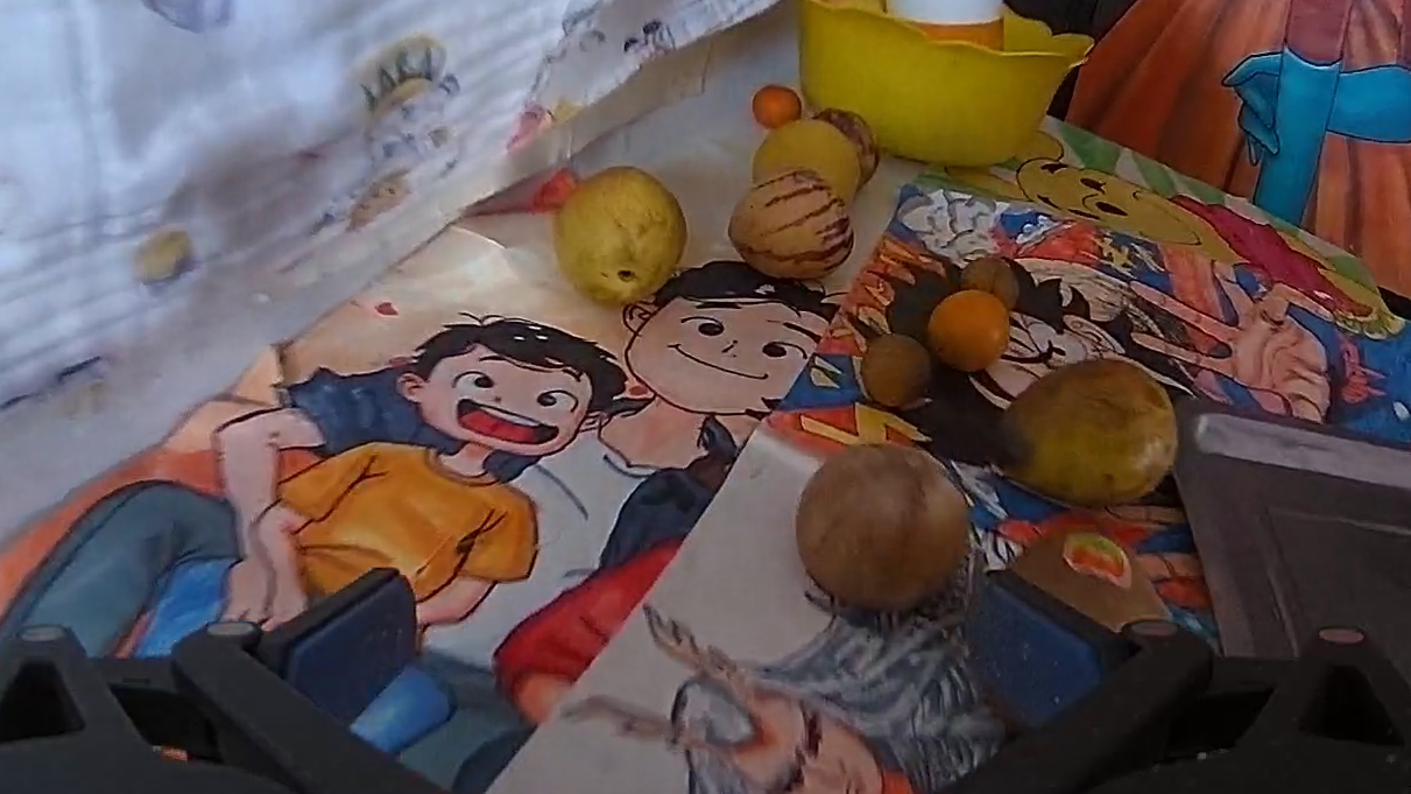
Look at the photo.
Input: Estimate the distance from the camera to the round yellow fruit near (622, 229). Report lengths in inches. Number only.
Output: 13.0
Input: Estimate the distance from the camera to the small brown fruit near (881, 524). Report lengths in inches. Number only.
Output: 8.8
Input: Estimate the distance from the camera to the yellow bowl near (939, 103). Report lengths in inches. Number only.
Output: 19.6
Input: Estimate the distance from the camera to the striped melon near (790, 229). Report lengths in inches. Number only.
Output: 14.7
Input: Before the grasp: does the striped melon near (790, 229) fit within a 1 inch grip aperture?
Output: Nope.
